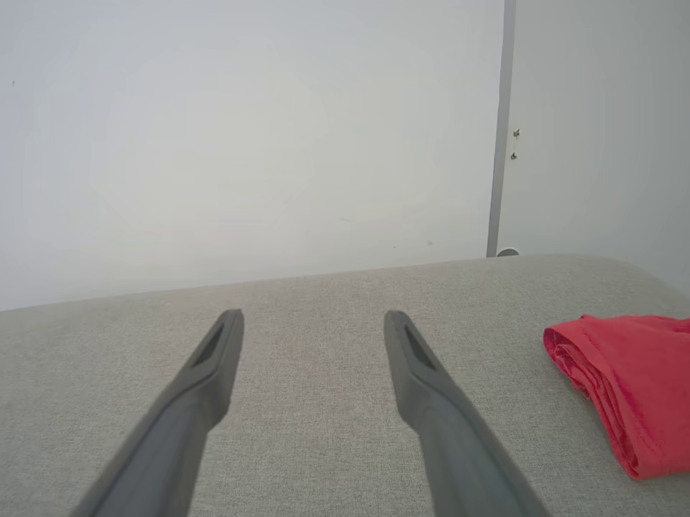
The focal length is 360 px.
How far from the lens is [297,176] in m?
0.62

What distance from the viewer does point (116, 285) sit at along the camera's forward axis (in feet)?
2.29

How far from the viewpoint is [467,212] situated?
65.7 cm

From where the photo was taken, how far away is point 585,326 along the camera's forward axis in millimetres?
304

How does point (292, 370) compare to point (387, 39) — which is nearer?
point (292, 370)

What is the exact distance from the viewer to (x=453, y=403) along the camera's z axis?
0.239 feet

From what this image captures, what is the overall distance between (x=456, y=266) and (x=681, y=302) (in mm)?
225

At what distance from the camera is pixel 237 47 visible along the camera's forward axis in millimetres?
517

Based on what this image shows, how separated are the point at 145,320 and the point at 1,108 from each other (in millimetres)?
478

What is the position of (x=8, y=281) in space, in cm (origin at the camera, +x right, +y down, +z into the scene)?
(-72.2, 5.1, 68.2)

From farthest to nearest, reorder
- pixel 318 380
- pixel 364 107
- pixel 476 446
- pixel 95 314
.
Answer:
pixel 364 107, pixel 95 314, pixel 318 380, pixel 476 446

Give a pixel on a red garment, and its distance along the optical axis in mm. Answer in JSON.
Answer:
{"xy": [661, 388], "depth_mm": 251}

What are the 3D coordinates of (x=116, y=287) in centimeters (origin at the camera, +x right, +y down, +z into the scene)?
(-47.7, 6.2, 69.9)

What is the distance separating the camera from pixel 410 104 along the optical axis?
1.877 ft

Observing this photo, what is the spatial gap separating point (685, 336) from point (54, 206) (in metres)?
0.88

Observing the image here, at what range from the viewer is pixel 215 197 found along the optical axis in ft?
2.05

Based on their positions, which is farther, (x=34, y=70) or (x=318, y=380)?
(x=34, y=70)

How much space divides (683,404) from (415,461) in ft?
0.58
